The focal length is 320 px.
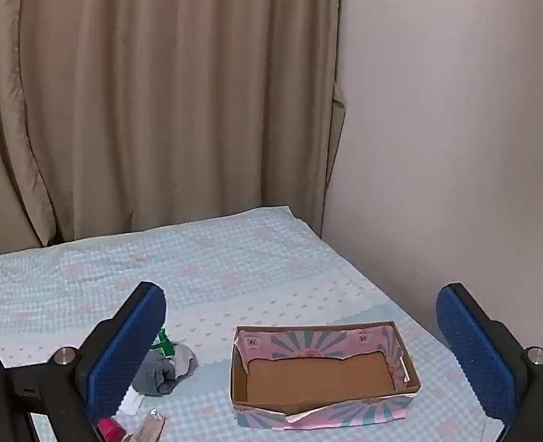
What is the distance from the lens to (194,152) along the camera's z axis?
3.503 ft

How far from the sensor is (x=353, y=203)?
3.664 feet

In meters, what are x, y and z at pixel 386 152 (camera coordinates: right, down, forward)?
(0.348, -0.206, 0.921)

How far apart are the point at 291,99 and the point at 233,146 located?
0.275 m

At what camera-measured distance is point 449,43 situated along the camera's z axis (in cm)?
62.3

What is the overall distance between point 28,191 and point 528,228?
54.63 inches

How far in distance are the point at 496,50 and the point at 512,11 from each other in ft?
0.350

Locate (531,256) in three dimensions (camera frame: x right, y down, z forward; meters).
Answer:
(0.567, 0.093, 0.541)

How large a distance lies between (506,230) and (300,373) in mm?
558

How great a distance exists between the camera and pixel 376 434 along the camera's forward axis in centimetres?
48.4

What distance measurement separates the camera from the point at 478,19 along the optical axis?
0.525 meters

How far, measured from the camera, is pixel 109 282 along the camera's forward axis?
0.835 m

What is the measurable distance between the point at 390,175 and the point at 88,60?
0.983 metres

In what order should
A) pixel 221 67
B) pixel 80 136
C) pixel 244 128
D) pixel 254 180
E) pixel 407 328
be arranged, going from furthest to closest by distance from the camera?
pixel 254 180 > pixel 244 128 > pixel 221 67 > pixel 80 136 > pixel 407 328

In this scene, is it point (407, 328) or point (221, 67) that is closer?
point (407, 328)

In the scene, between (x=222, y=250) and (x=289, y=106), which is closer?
(x=222, y=250)

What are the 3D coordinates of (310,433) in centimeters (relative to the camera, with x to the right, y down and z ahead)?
(6.2, 39.2, 49.8)

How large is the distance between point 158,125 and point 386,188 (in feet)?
2.493

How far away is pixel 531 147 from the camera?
0.503 metres

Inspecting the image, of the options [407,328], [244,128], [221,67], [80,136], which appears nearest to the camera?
[407,328]

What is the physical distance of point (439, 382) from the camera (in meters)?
0.576

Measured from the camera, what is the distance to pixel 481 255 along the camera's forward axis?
0.670 m

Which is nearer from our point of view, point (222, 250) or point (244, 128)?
point (222, 250)
